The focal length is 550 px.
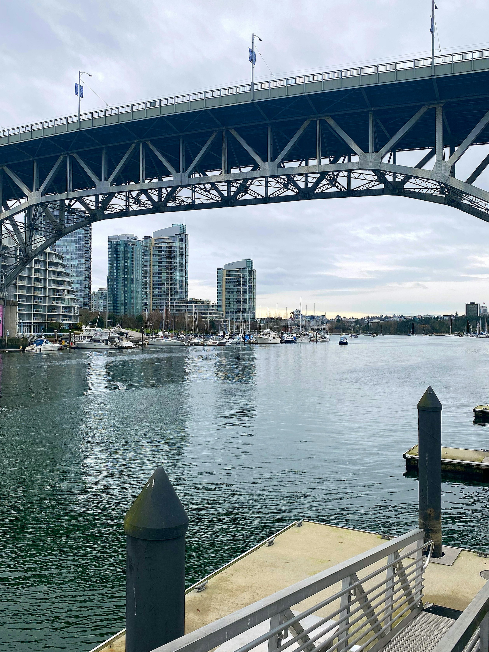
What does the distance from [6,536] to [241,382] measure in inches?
1450

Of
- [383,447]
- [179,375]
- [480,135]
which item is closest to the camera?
[383,447]

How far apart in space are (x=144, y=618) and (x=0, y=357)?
78.5m

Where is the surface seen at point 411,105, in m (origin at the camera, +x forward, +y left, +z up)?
(31.50, -9.62, 12.72)

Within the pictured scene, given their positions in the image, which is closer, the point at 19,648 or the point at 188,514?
the point at 19,648

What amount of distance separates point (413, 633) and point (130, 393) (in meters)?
34.1

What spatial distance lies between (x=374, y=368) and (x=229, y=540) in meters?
59.4

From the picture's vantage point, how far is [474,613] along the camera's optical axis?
3.73 metres

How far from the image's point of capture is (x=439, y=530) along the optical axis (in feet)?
30.1

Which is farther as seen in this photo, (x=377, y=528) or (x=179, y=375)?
(x=179, y=375)

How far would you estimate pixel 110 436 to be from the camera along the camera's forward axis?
23795 mm

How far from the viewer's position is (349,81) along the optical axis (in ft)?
102

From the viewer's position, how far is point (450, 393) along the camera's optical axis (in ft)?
133

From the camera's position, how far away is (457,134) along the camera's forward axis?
1435 inches

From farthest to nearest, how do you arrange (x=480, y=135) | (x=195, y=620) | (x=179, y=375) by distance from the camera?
1. (x=179, y=375)
2. (x=480, y=135)
3. (x=195, y=620)

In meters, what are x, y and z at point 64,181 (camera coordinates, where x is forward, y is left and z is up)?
(54.10, 17.63, 14.15)

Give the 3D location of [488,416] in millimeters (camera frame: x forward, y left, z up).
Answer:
(28102, -12550, -4635)

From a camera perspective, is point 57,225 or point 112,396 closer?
point 112,396

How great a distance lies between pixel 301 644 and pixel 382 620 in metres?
1.48

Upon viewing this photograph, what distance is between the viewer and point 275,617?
376cm

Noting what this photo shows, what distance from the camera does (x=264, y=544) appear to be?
9.60m

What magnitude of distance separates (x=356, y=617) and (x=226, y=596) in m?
1.97

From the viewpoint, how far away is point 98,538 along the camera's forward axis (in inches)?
467
